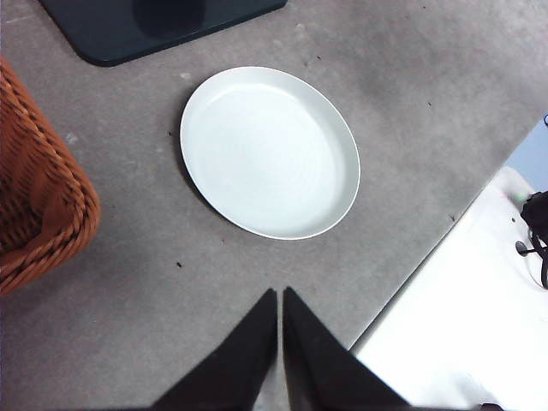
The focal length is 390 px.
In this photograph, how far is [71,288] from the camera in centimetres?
28.5

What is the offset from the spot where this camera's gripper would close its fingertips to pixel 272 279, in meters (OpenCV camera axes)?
(-0.008, 0.036, 0.224)

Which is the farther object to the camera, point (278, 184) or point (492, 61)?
point (492, 61)

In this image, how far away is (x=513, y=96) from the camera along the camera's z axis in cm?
61.4

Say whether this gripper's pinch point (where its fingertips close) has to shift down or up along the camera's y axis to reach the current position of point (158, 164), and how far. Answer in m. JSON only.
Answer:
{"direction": "up", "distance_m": 0.066}

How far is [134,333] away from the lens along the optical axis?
11.41 inches

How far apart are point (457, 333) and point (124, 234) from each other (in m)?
0.340

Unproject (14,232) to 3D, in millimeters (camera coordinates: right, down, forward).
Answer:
(-188, 19, 276)

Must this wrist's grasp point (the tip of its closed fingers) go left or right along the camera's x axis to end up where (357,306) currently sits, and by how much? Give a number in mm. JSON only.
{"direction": "right", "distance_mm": 72}

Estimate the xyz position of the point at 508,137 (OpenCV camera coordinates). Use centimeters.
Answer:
(33.1, -10.0, 56.8)

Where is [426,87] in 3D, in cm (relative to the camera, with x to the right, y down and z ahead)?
(20.1, -16.2, 53.6)

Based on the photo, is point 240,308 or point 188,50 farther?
point 188,50

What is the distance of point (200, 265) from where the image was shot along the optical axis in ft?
1.074

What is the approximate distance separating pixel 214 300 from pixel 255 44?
28.8 cm

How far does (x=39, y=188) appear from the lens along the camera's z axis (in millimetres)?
267

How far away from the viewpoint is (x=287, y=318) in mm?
102

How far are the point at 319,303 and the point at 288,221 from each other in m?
0.081

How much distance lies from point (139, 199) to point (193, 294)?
0.299 ft

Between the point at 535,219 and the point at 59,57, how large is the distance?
572 millimetres

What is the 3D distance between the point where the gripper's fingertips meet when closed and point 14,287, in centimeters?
18.3

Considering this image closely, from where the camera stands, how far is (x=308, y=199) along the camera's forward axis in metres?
0.389

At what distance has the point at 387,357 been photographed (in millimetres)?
364

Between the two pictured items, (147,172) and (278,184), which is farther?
(278,184)

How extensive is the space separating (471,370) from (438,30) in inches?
19.01

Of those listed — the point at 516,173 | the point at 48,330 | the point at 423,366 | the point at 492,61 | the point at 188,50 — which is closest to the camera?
the point at 48,330

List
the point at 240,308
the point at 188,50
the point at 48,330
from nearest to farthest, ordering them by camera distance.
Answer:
the point at 48,330 < the point at 240,308 < the point at 188,50

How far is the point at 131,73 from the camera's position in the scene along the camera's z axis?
0.367 m
